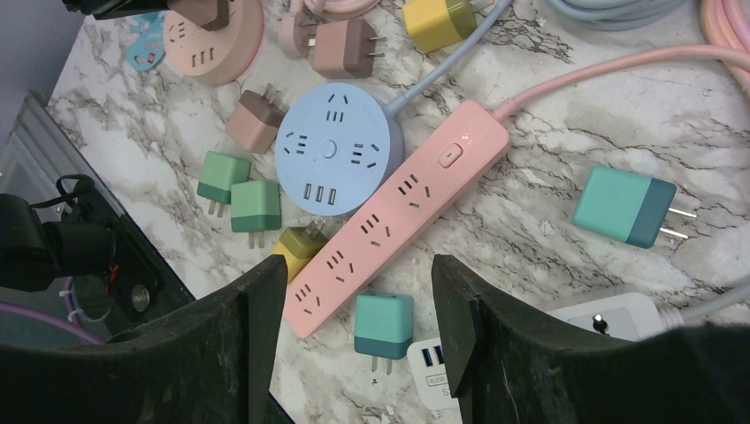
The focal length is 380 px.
Q1. Give me the longest visible dimension of the long pink power strip.
Options: 4.8 centimeters | 2.2 centimeters | 10.4 centimeters | 22.7 centimeters
A1. 22.7 centimeters

Q2. distance camera the teal plug
Options: 28.8 centimeters | 20.5 centimeters
A2. 28.8 centimeters

Q3. How wide does the long pink power strip measure?
Options: 21.2 centimeters | 12.7 centimeters | 4.5 centimeters | 7.6 centimeters
A3. 4.5 centimeters

Q4. What depth does the camera see the round blue hub at?
Options: 30.6 centimeters | 20.5 centimeters | 13.7 centimeters
A4. 30.6 centimeters

Q5. What distance is there between the teal plug at [383, 325] and the long pink power strip at [398, 216]?
Options: 8.3 centimeters | 3.8 centimeters
A5. 8.3 centimeters

